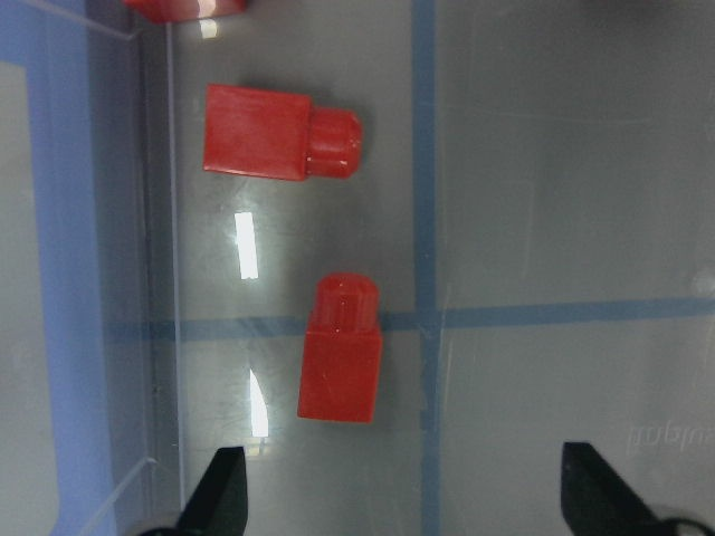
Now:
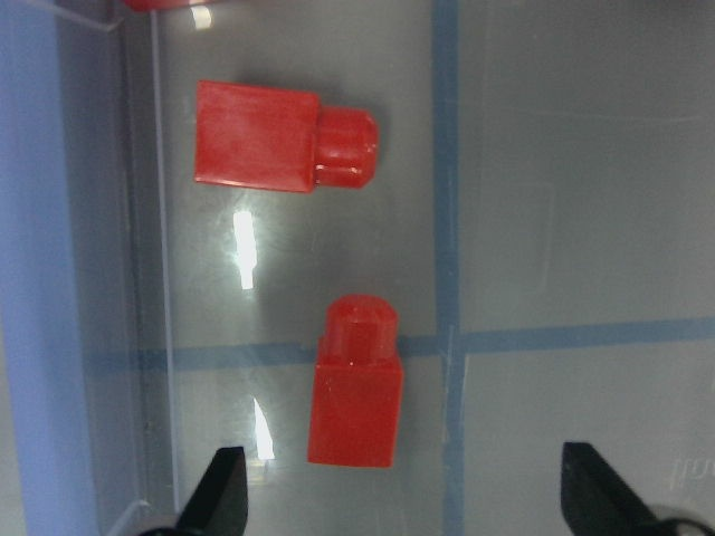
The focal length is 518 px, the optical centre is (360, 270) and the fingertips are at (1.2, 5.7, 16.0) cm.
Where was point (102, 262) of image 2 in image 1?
[120, 243]
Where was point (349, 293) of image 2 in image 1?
[336, 271]
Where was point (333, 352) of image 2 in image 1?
[321, 321]
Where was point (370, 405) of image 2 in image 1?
[353, 367]
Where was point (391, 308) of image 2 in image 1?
[373, 284]
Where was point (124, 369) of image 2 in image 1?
[137, 338]
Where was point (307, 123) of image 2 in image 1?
[301, 121]
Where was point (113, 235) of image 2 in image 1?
[130, 218]
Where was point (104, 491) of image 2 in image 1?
[118, 444]
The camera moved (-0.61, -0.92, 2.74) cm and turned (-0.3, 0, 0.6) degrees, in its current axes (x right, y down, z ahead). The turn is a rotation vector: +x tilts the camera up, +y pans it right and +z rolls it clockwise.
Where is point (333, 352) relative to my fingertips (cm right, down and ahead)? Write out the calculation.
Same point in image 1: (321, 321)
Lens distortion: small
Corrected for the turn = (321, 321) rotated by (0.3, 0, -0.6) degrees = (322, 319)
Shift in y = 319 - 352 = -33 px
Pixels from centre = 319 - 270 = 49 px
Depth = (focal length × move down - pixels from centre × move ahead) / shift = (518 × (-0.92) - 49 × 2.74) / (-33) = (-476.56 - 134.26) / (-33) = -610.82 / (-33) = 18.5 cm
Right of the camera = (x - centre x) × depth / focal length = (333 - 360) × 18.5 / 518 = -1.0 cm
Down from the camera = (y - centre y) × depth / focal length = (352 - 270) × 18.5 / 518 = 2.9 cm
From the fingertips = (right, down, depth) - fingertips = (-1.0, 2.9, 18.5) - (1.2, 5.7, 16.0) = (-2.2, -2.8, 2.5) cm
Between the fingers? no
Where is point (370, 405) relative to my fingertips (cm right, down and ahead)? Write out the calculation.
Same point in image 1: (353, 367)
Lens distortion: small
Corrected for the turn = (353, 367) rotated by (0.3, 0, -0.6) degrees = (354, 364)
Shift in y = 364 - 405 = -41 px
Pixels from centre = 364 - 270 = 94 px
Depth = (focal length × move down - pixels from centre × move ahead) / shift = (518 × (-0.92) - 94 × 2.74) / (-41) = (-476.56 - 257.56) / (-41) = -734.12 / (-41) = 17.9 cm
Right of the camera = (x - centre x) × depth / focal length = (370 - 360) × 17.9 / 518 = 0.3 cm
Down from the camera = (y - centre y) × depth / focal length = (405 - 270) × 17.9 / 518 = 4.7 cm
From the fingertips = (right, down, depth) - fingertips = (0.3, 4.7, 17.9) - (1.2, 5.7, 16.0) = (-0.9, -1.0, 1.9) cm
Between the fingers? no
